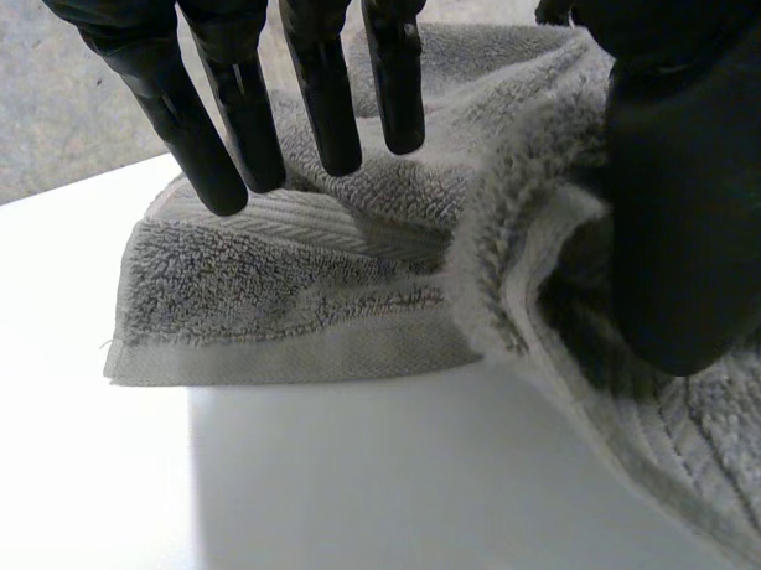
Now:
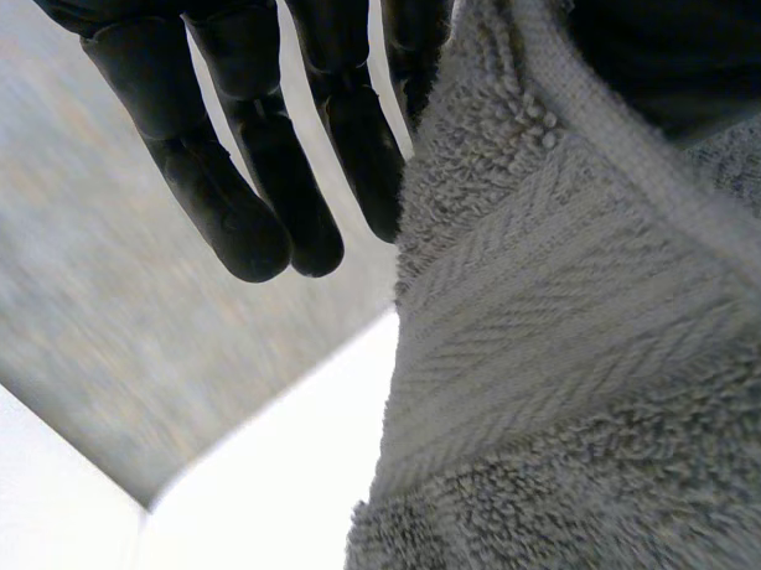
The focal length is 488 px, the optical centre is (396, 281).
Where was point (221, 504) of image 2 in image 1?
out of view
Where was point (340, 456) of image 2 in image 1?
[56, 251]
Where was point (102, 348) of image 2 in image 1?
out of view
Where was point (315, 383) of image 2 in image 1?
[79, 188]
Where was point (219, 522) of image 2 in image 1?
out of view
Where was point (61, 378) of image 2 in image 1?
out of view
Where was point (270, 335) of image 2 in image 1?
[34, 114]
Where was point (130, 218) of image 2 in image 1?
out of view
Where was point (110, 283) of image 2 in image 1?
out of view
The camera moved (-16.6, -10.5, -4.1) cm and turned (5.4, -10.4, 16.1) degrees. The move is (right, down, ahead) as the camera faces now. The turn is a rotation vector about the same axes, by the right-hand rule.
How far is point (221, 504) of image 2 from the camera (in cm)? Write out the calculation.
In image 1: out of view, so can't triangulate
Depth: about 59.4 cm
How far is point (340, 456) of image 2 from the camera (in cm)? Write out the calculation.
In image 1: (56, 251)
Lens distortion: small
Without the rotation = (56, 251) rotated by (-5.4, 10.4, -16.1) degrees = (182, 372)
Shift in x = 182 - 340 = -158 px
Pixels from centre = 182 - 396 = -214 px
Depth = (focal length * move right - pixels from centre * move ahead) / shift = (488 * (-16.6) - (-214) * (-4.1)) / (-158) = (-8100.8 - 877.4) / (-158) = -8978.2 / (-158) = 56.8 cm
